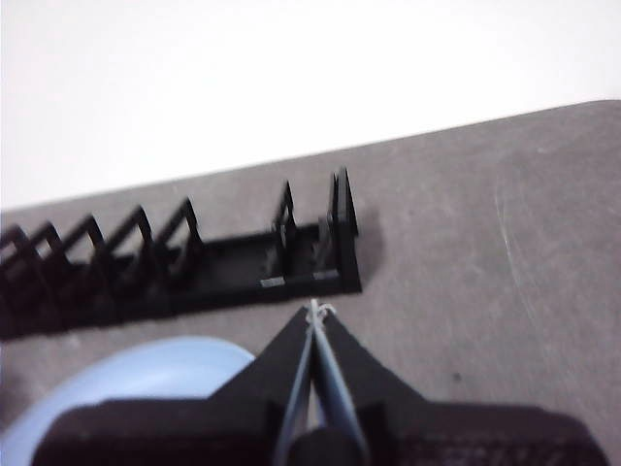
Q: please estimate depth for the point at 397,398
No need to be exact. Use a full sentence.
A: The camera is separated from the point at 397,398 by 80 mm.
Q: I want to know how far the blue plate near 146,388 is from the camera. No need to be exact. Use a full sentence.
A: The range from the camera to the blue plate near 146,388 is 332 mm.
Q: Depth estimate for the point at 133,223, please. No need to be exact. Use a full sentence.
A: The distance from the camera to the point at 133,223 comes out to 472 mm.
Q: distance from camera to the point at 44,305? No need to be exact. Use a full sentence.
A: The distance between the lens and the point at 44,305 is 433 mm.
